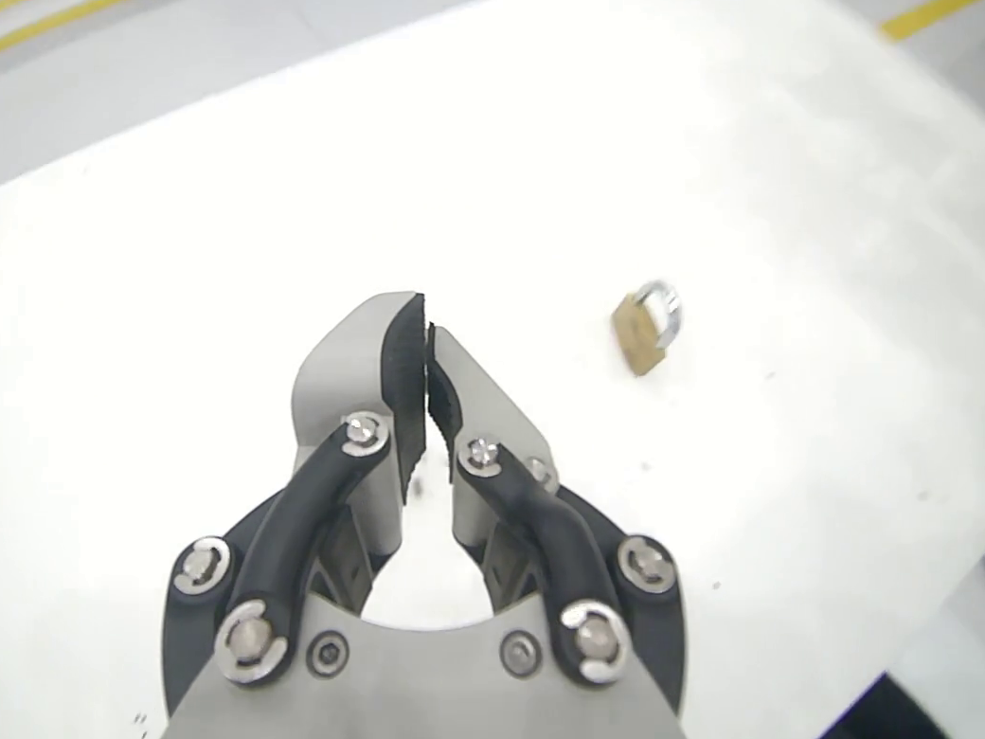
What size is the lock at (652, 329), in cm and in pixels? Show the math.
Physical span ≈ 4.1 cm
Opposite edges: (634, 292), (665, 355)
Span in pixels = √((665 − 634)² + (355 − 292)²) = 70 px
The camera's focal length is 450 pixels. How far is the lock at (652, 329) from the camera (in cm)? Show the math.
Distance = focal length × physical span / span in pixels = 450 × 4.1 / 70 = 26.4 cm
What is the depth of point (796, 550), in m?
0.244
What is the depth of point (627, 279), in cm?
31.7
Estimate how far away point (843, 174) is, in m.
0.362
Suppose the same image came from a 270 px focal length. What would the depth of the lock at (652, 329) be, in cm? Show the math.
Distance = focal length × physical span / span in pixels = 270 × 4.1 / 70 = 15.8 cm
